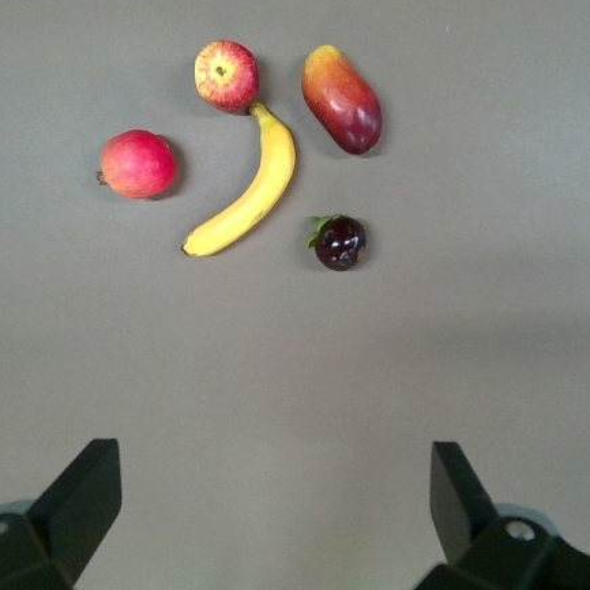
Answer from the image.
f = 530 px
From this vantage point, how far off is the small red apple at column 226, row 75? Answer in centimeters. About 54.7 cm.
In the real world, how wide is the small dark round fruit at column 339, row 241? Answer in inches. About 2.2 in.
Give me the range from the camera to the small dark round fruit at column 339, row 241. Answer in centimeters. About 57.5 cm.
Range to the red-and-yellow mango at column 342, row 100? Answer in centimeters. About 55.1 cm.
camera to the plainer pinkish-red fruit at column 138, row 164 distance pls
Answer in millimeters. About 561 mm.
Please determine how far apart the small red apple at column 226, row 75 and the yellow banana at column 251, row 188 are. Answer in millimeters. About 121 mm.
